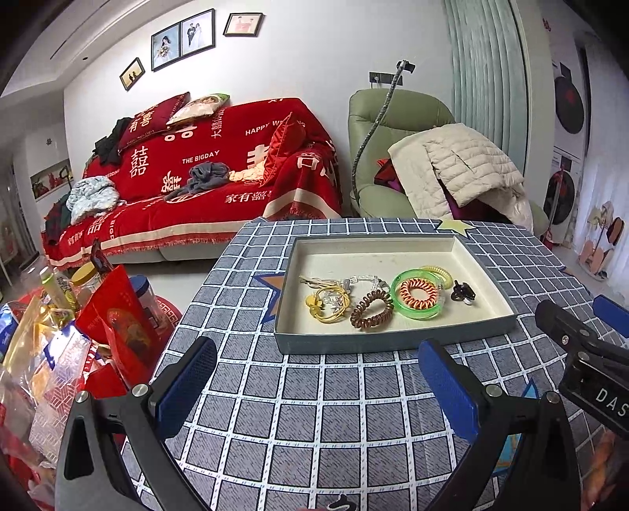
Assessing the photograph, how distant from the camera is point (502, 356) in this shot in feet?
0.69

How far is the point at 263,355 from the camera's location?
0.25 m

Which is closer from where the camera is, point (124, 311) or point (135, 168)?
point (124, 311)

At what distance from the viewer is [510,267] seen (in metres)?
0.35

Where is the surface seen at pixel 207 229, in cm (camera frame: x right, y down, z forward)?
(-53.2, -19.1, 108.5)

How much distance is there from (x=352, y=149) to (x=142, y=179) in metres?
1.63

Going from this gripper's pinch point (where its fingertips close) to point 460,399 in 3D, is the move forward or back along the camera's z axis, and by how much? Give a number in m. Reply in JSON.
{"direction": "back", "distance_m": 0.066}

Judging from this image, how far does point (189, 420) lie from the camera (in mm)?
179

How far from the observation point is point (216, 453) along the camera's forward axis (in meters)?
0.15

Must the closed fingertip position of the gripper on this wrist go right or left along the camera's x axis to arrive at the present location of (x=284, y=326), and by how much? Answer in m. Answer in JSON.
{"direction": "left", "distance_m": 0.037}

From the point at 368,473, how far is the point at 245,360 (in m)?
0.17

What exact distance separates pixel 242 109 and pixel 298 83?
46.4 cm

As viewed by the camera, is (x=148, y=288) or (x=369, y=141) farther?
(x=369, y=141)

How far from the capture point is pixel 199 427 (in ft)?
0.57

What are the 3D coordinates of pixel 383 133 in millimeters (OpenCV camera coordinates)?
(364, -751, 1159)

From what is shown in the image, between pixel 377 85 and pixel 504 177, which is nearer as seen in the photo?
pixel 504 177

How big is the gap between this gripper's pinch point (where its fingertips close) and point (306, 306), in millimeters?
180

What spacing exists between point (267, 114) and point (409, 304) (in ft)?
5.22

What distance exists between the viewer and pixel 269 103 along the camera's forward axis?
134.8cm

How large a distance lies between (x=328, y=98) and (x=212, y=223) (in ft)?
4.09

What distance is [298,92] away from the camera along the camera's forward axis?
1443 mm

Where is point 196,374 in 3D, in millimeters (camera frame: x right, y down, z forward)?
(-49, 43, 83)

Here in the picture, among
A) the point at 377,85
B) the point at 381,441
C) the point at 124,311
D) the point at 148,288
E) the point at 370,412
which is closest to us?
the point at 381,441

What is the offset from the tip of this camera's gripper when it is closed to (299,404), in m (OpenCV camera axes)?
(-0.016, 0.090, 0.069)

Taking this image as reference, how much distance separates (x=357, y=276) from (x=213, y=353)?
271mm

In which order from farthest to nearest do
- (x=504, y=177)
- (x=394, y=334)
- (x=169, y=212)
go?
(x=169, y=212), (x=504, y=177), (x=394, y=334)

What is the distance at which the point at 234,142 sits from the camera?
4.650ft
